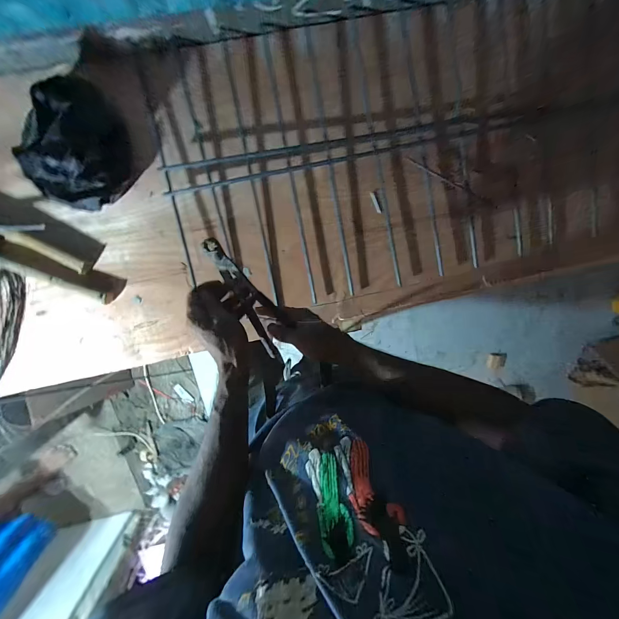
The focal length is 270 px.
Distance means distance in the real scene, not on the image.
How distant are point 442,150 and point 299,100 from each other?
0.355 metres

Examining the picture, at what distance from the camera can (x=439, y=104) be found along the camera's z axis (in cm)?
62.0

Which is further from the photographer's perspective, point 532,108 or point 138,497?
point 138,497

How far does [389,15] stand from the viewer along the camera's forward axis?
1.944 feet

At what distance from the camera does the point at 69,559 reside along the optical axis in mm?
1282

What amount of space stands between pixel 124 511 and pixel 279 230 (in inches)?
74.04

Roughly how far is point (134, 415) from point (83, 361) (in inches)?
40.32

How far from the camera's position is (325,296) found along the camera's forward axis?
2.158 feet

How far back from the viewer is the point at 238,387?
1.234 feet

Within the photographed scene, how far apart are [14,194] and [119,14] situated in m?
0.420

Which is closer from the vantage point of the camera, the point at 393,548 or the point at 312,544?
the point at 393,548

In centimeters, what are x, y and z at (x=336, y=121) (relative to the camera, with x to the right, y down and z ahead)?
(6.0, -42.2, 60.0)

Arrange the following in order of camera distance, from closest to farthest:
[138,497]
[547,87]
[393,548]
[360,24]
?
[393,548] < [360,24] < [547,87] < [138,497]

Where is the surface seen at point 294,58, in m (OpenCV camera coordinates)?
(-0.033, -0.553, 0.589)

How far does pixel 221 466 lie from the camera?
0.341m

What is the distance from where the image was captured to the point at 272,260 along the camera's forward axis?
0.641 m

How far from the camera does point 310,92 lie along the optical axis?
1.957 feet

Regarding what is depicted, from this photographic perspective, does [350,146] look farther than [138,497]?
No

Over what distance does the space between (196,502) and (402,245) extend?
0.638 m

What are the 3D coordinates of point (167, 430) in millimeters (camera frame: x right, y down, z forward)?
(-769, 653, 1444)

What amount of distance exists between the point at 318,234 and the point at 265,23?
44.1cm

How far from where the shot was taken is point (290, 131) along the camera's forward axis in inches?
23.65

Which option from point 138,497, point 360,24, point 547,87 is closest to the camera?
point 360,24
